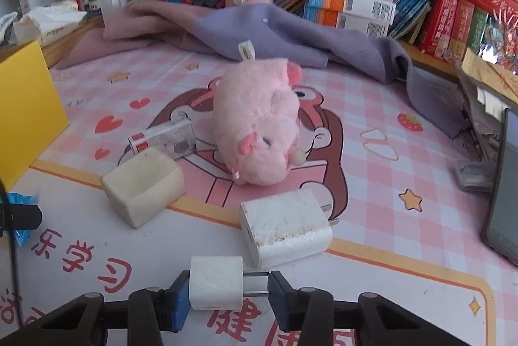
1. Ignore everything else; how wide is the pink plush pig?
6.6 centimeters
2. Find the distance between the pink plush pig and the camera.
19.2 centimeters
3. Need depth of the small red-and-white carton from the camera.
22.5 centimeters
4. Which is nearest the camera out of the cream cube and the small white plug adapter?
the small white plug adapter
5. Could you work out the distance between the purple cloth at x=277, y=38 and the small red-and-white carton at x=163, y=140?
24.4 centimeters
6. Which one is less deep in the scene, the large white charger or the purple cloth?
the large white charger
